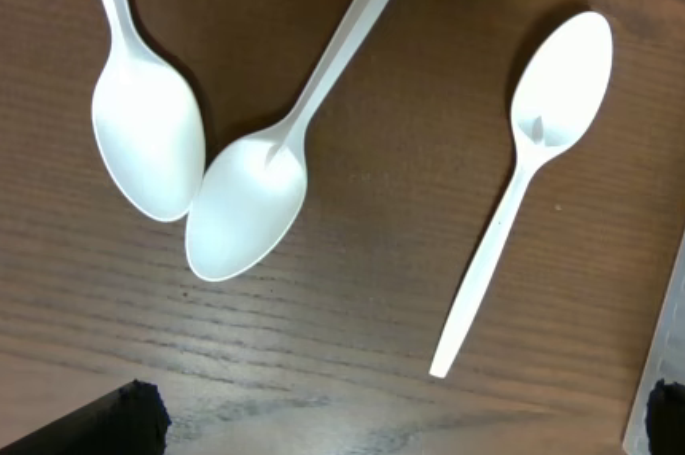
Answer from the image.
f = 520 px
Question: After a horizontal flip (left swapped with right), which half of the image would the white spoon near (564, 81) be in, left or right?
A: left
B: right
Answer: A: left

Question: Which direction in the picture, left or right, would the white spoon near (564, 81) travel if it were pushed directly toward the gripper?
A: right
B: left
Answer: B: left

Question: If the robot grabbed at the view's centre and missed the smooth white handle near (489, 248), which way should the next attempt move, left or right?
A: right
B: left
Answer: A: right

